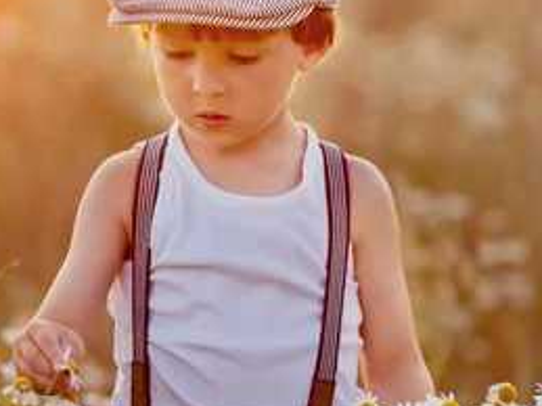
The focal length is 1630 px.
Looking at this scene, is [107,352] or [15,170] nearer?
[107,352]

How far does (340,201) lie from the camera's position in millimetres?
2697

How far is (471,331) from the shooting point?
5.41 metres

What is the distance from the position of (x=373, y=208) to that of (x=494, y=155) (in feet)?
12.7

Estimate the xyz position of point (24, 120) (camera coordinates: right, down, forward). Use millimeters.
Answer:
(-951, -318, 6280)

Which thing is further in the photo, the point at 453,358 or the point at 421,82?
the point at 421,82

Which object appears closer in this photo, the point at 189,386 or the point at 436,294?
the point at 189,386

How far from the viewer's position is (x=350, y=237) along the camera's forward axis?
107 inches

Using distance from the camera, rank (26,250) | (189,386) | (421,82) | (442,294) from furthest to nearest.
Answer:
(421,82) → (26,250) → (442,294) → (189,386)

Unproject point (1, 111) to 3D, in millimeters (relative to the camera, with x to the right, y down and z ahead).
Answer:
(-1044, -352, 6311)

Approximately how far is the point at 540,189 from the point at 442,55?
1.33m

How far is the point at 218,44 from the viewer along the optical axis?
2521 mm

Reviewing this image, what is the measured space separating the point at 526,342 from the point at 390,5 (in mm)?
3511

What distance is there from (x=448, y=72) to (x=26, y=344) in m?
4.72

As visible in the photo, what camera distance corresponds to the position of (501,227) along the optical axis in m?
5.82

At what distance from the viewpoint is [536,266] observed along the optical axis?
5.75 metres

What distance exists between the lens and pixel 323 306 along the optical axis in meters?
2.62

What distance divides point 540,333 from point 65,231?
1.67 m

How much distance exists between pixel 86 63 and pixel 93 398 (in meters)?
3.68

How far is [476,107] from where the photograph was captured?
659 cm

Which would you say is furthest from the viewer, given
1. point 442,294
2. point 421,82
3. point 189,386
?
point 421,82

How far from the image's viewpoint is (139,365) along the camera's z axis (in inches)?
102

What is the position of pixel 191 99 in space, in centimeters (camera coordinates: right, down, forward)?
(-12, -16, 255)
